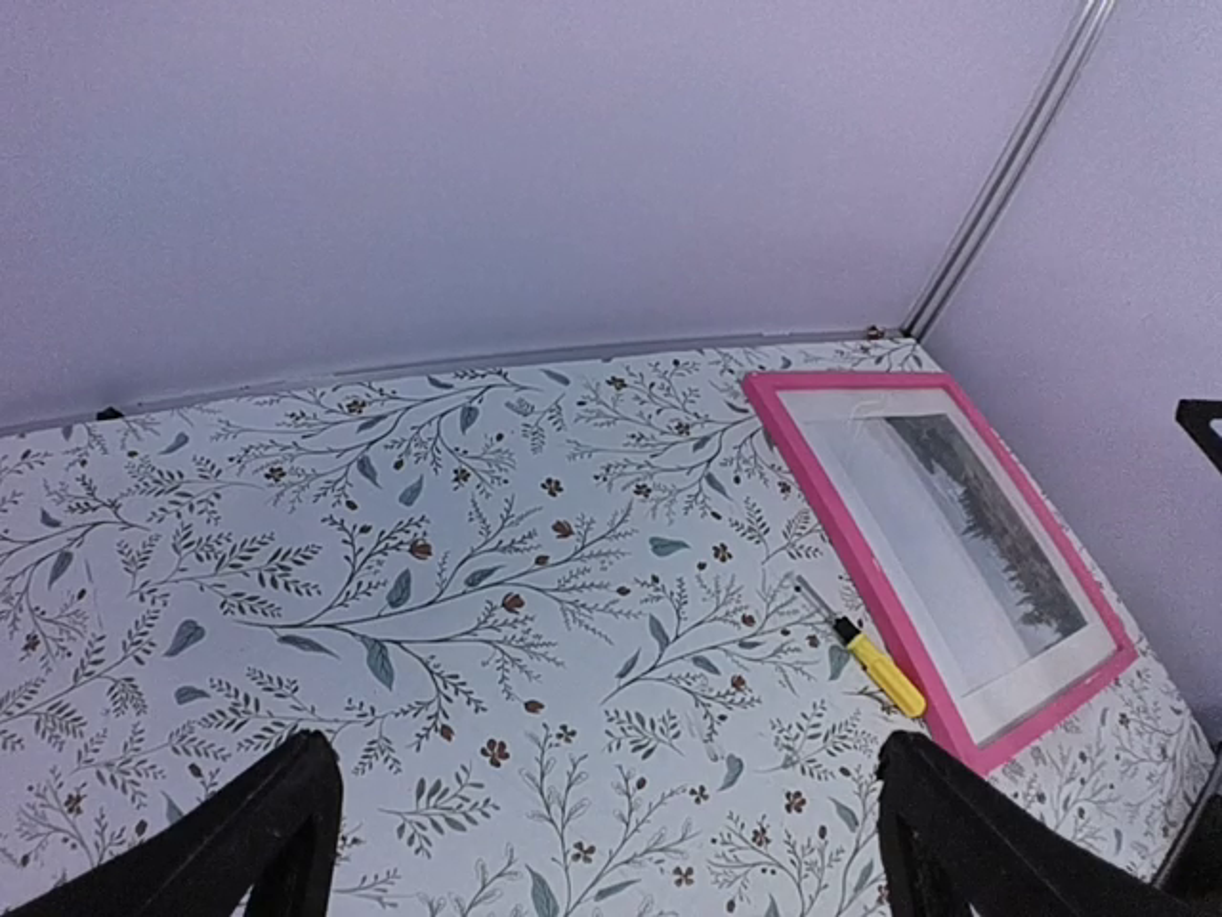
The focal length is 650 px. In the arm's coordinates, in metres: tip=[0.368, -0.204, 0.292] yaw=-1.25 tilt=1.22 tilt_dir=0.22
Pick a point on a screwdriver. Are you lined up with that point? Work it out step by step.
Screwdriver: at (881, 667)
Going straight down, the gripper lands at: (468, 895)
Offset right in the image ≈ 0.290 m
Offset up in the image ≈ 0.161 m
Image right, in the arm's axes = (cos(yaw), sin(yaw)) = (cos(-1.25), sin(-1.25)) = (0.315, -0.949)
Image up, in the arm's axes = (-sin(yaw), cos(yaw)) = (0.949, 0.315)
Move = offset right × image right + offset up × image up = 0.290 × (0.315, -0.949) + 0.161 × (0.949, 0.315) = (0.244, -0.224) m
Goal = tip + move = (0.368, -0.204) + (0.244, -0.224) = (0.612, -0.428) m
Distance to move = √(0.244² + (-0.224)²) = 0.331 m
Lined up (within 0.02 m)? 0.331 ≥ 0.02, so no
